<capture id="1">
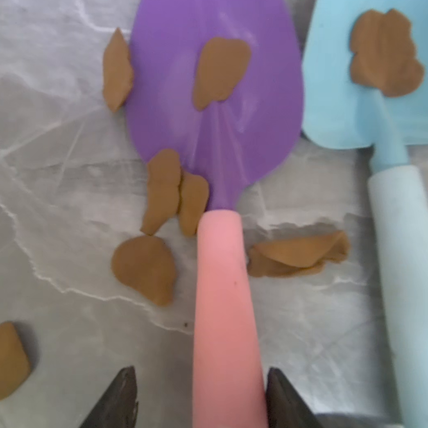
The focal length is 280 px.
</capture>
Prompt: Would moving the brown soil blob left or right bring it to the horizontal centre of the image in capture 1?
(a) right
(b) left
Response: (b)

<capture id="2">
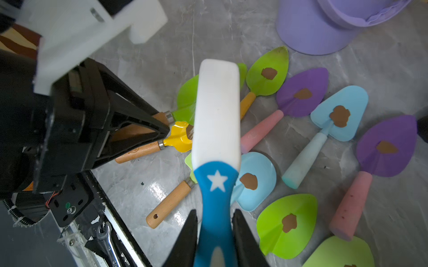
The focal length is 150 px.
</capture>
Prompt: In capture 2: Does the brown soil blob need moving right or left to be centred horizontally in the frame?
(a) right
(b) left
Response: (b)

